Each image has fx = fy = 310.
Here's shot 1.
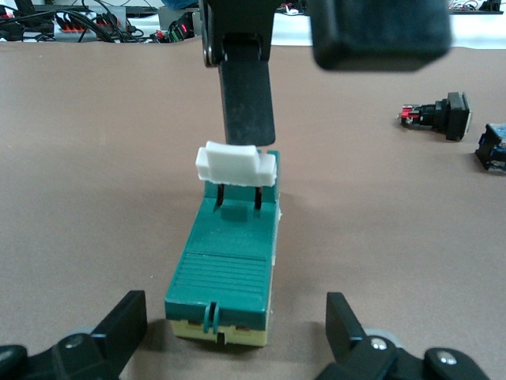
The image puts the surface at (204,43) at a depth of sixteen centimetres.
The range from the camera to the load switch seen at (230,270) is fourteen centimetres.
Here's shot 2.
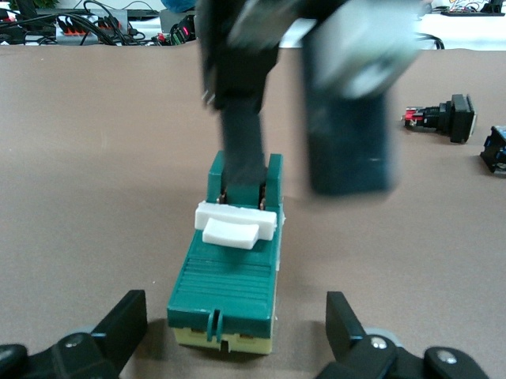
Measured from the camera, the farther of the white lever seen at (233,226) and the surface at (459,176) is the surface at (459,176).
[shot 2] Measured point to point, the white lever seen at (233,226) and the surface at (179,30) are sixty-seven centimetres apart.
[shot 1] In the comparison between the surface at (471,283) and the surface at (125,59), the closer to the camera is the surface at (471,283).
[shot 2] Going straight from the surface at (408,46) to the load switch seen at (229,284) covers eleven centimetres.
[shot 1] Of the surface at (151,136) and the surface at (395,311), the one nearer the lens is the surface at (395,311).
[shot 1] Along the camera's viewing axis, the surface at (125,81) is forty-five centimetres out.
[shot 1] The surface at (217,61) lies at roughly sixteen centimetres from the camera.
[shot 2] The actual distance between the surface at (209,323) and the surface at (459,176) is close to twenty-four centimetres.
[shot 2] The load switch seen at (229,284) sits thirteen centimetres from the camera.
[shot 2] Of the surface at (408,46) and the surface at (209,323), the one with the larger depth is the surface at (209,323).
